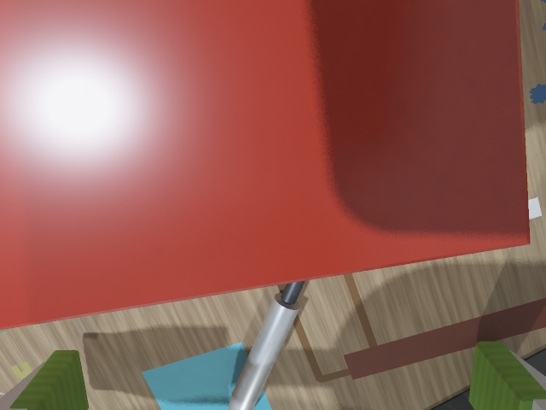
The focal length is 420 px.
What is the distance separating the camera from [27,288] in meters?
0.037

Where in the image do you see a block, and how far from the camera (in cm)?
(194,149), 3.3 cm

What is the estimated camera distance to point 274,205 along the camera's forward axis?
3.4 cm

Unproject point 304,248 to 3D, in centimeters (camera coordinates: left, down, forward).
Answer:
(-0.3, 0.4, 3.5)

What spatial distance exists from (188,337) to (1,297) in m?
0.082

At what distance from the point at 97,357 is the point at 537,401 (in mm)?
109

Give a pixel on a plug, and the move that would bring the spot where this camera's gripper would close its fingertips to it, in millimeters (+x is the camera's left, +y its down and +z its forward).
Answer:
[266, 348], offset (2, -9, -5)

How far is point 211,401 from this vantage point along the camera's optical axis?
120 mm

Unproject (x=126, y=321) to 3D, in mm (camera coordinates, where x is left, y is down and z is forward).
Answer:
(40, 32, 114)

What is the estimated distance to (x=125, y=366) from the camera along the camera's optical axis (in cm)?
11.8

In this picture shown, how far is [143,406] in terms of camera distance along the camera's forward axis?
0.121 m

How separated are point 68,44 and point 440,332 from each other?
109mm

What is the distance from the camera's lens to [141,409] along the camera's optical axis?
122mm

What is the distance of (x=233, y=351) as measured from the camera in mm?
115

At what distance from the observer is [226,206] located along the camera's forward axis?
0.034 m
